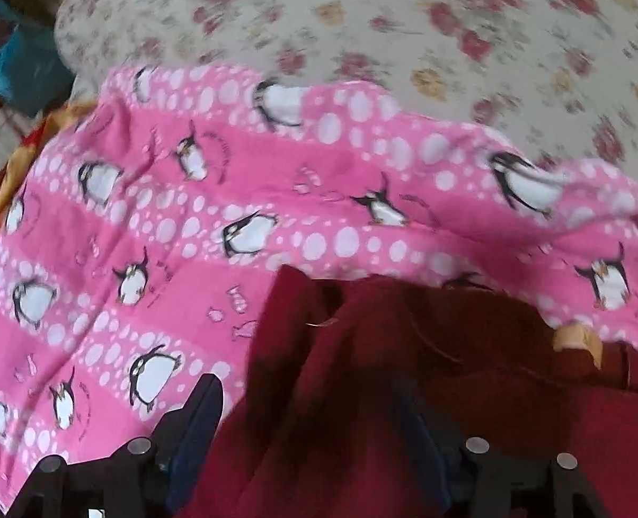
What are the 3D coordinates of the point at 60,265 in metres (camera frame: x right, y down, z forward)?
(-0.255, -0.002, 0.250)

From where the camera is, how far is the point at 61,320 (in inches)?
9.44

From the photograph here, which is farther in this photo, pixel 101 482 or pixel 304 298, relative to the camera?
pixel 304 298

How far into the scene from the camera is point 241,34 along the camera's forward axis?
0.26 metres

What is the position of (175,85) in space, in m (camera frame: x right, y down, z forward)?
(-0.134, -0.173, 0.263)

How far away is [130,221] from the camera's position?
11.12 inches

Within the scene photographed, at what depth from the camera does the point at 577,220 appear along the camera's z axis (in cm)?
15.7

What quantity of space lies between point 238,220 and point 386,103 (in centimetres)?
15.9

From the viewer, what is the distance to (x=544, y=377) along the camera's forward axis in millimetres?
149

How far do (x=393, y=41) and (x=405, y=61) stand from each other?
1.9 centimetres

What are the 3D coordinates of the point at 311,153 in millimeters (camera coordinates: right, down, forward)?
(-5, -82, 244)

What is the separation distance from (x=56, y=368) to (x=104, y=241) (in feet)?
0.45

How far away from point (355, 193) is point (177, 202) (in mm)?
166

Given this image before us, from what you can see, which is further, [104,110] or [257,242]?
[104,110]

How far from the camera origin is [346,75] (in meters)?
0.23

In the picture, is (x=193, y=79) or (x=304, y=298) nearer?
(x=304, y=298)

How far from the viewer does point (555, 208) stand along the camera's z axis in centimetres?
16.0

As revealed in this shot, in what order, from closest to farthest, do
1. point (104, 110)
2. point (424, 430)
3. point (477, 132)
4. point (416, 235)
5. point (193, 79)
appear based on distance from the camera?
point (424, 430)
point (477, 132)
point (416, 235)
point (193, 79)
point (104, 110)

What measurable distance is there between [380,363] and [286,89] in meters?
0.20

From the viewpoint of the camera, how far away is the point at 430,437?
75mm

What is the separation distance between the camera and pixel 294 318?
18.8cm

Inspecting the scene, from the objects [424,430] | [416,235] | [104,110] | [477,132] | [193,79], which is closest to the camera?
[424,430]

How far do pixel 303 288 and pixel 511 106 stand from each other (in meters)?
0.19
